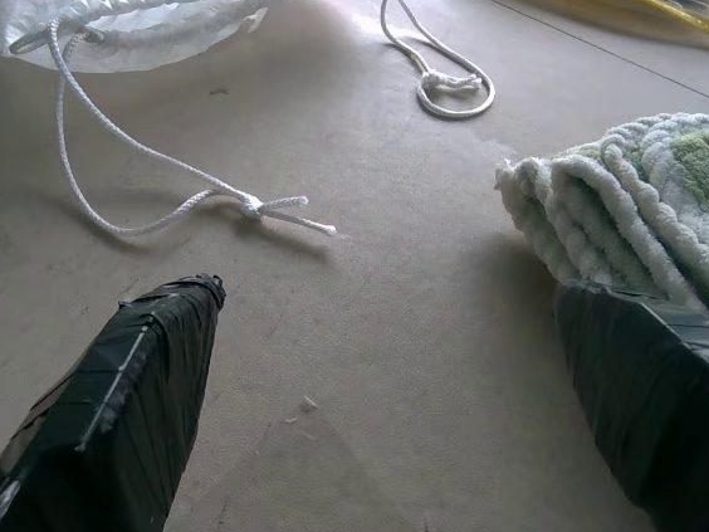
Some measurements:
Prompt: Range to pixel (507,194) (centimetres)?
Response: Approximately 19.7 cm.

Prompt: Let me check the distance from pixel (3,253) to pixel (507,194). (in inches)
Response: They're about 7.5 in apart.

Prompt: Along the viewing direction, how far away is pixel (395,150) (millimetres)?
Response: Depth: 242 mm.

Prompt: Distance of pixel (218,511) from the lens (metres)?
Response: 0.134 m.

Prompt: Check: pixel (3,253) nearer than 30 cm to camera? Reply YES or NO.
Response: YES

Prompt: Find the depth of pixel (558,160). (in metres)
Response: About 0.176 m.

